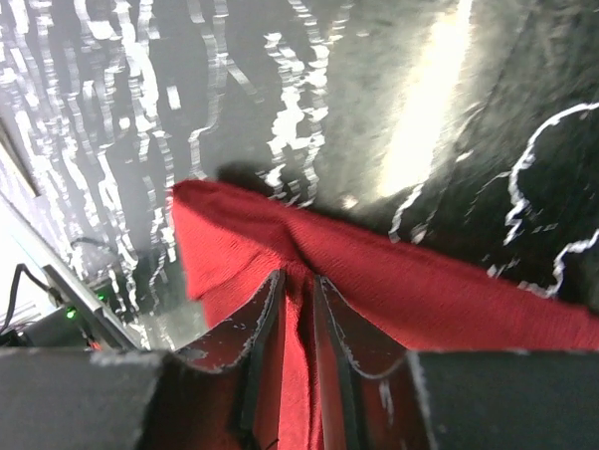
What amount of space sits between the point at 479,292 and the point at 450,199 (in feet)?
0.09

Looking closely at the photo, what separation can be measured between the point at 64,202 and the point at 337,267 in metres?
0.33

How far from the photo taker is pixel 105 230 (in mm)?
325

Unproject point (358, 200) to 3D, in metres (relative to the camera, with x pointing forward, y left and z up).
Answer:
(0.137, -0.021, 0.008)

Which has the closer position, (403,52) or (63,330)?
(403,52)

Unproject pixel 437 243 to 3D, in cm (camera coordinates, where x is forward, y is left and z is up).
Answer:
(12.3, -4.4, -0.6)

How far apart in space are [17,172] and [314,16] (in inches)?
17.31

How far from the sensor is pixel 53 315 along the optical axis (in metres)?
0.47

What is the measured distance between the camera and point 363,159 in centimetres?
12.8

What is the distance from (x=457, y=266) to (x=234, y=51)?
11.0 centimetres

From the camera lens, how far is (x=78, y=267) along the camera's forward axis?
1.439 feet

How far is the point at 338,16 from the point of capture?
0.373ft

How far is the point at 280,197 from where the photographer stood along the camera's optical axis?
16.3 centimetres

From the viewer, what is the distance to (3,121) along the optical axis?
1.299 feet

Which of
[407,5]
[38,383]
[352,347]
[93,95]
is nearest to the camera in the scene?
[38,383]

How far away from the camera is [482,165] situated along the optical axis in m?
0.10

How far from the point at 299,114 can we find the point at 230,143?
0.143 feet

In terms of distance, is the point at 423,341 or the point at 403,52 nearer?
the point at 403,52

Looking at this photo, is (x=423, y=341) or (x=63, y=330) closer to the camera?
(x=423, y=341)

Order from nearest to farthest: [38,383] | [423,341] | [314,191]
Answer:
[38,383] → [423,341] → [314,191]

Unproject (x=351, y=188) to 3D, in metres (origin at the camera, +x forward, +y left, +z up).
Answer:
(0.136, -0.018, 0.013)

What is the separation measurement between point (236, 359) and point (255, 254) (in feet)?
0.29

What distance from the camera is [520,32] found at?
8.7 cm
